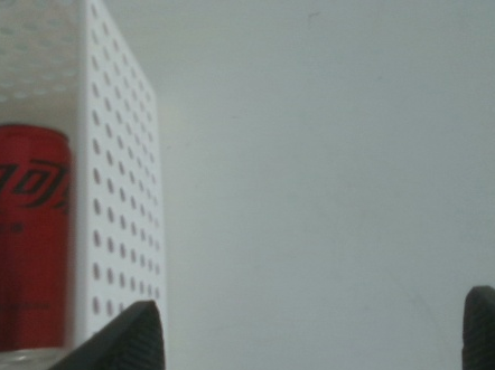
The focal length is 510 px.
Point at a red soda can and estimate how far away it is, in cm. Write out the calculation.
Location: (20, 239)
Edges: (12, 350), (24, 125)
Size in the image = √((24 - 12)² + (350 - 125)²) = 225 px
True size ≈ 13.9 cm
Depth = focal length · true size / size in the image = 510 · 13.9 / 225 = 31.5 cm
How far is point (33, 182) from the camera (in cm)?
31.2
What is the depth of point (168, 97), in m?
0.392
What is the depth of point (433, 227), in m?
0.345
